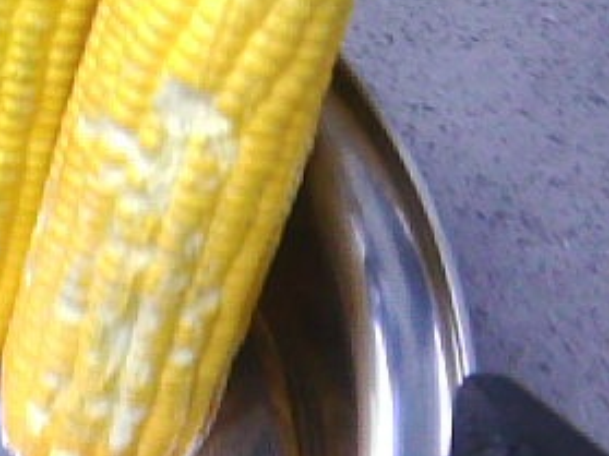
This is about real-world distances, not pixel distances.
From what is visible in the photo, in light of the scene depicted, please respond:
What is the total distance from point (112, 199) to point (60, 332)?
36 mm

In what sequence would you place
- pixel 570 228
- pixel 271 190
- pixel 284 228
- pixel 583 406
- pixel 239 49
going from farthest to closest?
pixel 570 228 → pixel 583 406 → pixel 284 228 → pixel 271 190 → pixel 239 49

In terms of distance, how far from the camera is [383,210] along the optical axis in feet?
0.73

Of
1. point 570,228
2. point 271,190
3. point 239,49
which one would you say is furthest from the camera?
point 570,228

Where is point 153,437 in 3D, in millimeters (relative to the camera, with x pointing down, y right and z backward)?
(46, -33, -238)

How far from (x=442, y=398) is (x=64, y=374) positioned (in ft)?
0.26

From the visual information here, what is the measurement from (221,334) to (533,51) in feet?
0.74

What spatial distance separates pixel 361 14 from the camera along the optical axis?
40.8 centimetres

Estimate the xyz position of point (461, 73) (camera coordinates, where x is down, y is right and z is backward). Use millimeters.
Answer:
(-56, 57, -401)

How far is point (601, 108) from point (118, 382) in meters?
0.24

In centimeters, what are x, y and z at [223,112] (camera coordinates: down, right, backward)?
(-2.1, -1.4, -19.3)

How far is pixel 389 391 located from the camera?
8.31 inches

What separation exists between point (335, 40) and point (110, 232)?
0.186 ft

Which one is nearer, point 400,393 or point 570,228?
point 400,393

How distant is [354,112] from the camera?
0.753ft

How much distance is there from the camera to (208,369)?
234 mm

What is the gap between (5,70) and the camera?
21.1cm

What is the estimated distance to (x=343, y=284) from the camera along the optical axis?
224 millimetres

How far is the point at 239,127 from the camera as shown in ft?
0.64

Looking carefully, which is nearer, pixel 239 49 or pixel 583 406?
pixel 239 49

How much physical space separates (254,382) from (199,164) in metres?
0.09

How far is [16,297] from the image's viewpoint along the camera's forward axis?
24.1 cm

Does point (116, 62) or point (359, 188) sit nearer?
point (116, 62)
